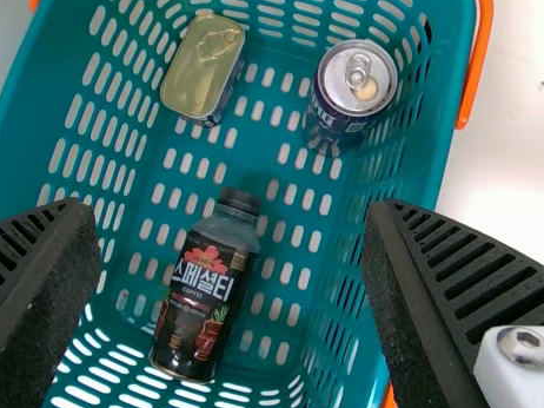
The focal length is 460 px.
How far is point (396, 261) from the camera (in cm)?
9.6
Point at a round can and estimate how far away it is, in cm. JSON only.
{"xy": [355, 80], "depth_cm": 31.5}
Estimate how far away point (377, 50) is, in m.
0.316
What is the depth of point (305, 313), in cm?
43.9
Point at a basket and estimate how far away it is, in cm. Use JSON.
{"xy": [8, 147], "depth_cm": 27.8}
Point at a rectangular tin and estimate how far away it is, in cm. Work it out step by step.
Pixel: (203, 65)
Edges: (182, 116), (226, 18)
Size in pixels = √((226 - 182)² + (116 - 18)²) = 107 px
Actual size ≈ 10.4 cm
Depth = focal length × actual size / size in pixels = 460 × 10.4 / 107 = 44.7 cm
